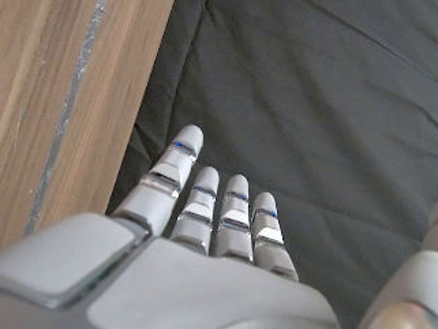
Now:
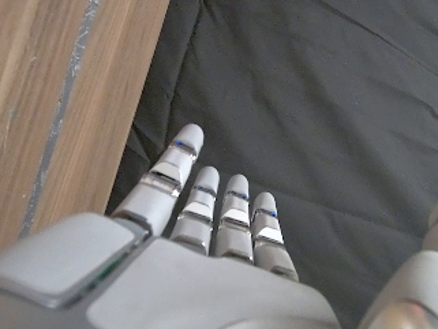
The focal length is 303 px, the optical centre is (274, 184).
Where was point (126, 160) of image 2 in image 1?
[127, 159]
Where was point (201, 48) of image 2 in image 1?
[202, 51]
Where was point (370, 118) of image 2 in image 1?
[367, 121]
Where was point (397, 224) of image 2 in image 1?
[392, 226]
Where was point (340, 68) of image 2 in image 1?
[338, 73]
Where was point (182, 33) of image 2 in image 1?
[184, 36]
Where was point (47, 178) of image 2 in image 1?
[52, 174]
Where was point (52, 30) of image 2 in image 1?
[60, 36]
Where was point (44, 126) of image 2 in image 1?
[51, 125]
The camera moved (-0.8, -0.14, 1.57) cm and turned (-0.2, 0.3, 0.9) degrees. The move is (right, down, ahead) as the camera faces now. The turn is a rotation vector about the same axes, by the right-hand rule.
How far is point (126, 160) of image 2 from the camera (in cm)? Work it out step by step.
In image 1: (127, 159)
Lens distortion: small
Corrected for the turn = (127, 159) rotated by (0.2, -0.3, -0.9) degrees = (125, 160)
Parallax in x = 125 − 126 = -1 px, too small to triangulate
Estimated depth ≈ 56.1 cm
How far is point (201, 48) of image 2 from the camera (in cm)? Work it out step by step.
In image 1: (202, 51)
Lens distortion: small, but non-square pixels can throw off triangulation
Estimated depth ≈ 58.7 cm
